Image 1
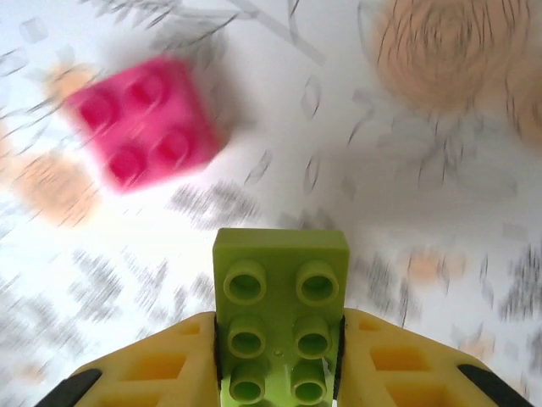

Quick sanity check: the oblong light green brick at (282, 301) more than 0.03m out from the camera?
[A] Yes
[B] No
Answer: A
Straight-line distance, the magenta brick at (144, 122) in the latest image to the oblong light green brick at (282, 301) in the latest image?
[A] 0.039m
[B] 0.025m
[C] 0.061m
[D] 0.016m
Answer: C
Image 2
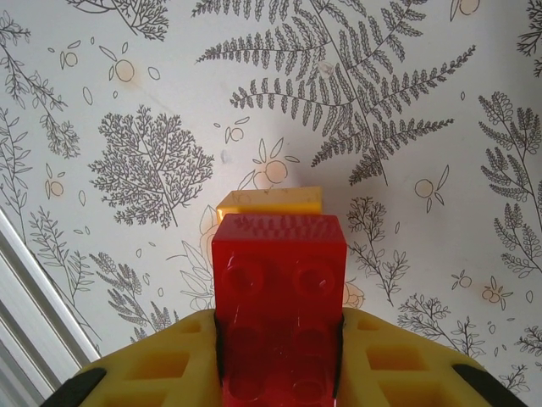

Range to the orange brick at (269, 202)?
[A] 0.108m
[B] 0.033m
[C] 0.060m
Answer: A
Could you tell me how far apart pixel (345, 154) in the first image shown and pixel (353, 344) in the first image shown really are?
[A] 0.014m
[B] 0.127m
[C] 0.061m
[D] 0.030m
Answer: C
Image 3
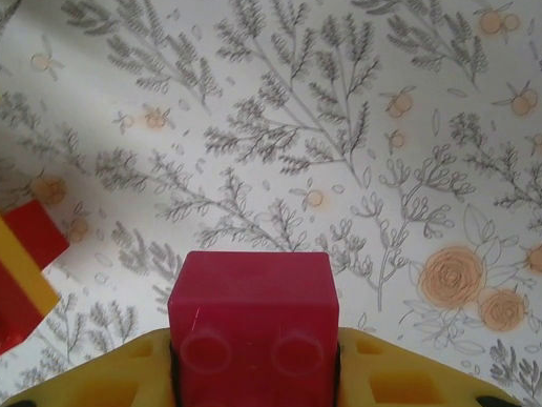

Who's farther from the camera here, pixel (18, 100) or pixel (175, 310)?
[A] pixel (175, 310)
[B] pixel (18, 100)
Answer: B
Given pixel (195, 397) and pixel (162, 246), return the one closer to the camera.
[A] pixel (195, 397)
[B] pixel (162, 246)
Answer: A
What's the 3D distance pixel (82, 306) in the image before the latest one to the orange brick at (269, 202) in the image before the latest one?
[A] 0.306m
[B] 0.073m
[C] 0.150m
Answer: C
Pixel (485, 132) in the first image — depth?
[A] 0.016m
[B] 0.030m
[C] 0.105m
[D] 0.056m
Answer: C
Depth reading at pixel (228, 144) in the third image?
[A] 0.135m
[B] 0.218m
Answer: B
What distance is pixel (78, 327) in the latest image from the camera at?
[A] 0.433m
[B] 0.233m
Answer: B
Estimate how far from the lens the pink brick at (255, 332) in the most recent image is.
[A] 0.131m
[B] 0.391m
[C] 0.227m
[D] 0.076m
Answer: D
